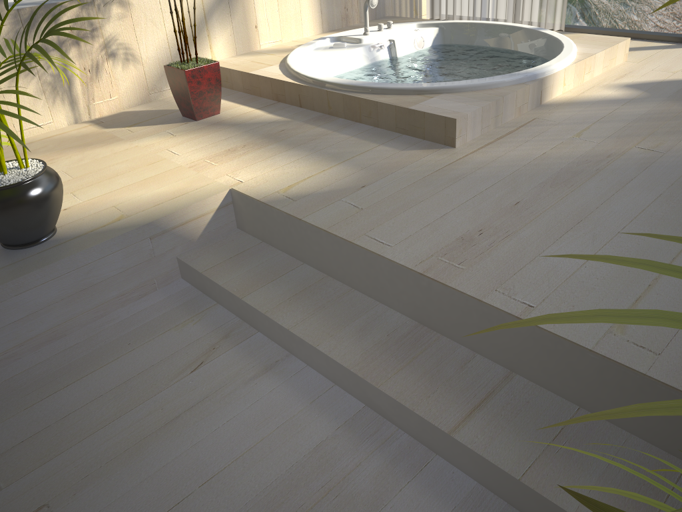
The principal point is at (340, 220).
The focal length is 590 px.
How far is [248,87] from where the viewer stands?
332 cm

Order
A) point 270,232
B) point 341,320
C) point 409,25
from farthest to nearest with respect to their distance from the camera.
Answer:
point 409,25, point 270,232, point 341,320

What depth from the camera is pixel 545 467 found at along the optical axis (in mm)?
1260

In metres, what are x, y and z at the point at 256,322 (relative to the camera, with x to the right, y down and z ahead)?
(-0.27, 0.32, 1.87)

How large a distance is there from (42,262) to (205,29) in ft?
6.77

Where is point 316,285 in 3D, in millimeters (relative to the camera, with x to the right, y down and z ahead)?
(-81, 212, 1920)

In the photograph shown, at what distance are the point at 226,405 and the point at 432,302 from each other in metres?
0.63

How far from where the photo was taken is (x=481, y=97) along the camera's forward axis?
2.57m

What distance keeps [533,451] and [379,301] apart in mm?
654

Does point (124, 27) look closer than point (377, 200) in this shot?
No

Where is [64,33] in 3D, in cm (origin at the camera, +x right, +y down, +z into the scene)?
(-78, -53, 167)

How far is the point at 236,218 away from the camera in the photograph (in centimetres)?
228

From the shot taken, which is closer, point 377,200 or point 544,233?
point 544,233

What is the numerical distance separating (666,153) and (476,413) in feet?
4.60

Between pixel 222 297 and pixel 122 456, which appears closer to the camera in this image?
pixel 122 456

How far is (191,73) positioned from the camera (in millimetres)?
2842

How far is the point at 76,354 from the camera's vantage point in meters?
1.85

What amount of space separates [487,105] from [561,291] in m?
1.18

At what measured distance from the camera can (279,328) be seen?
177 centimetres

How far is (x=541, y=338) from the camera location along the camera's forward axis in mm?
1400

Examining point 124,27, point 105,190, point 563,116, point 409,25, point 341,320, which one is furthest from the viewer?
point 409,25

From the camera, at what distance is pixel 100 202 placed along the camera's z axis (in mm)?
2202

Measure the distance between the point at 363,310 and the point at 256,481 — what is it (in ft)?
1.93
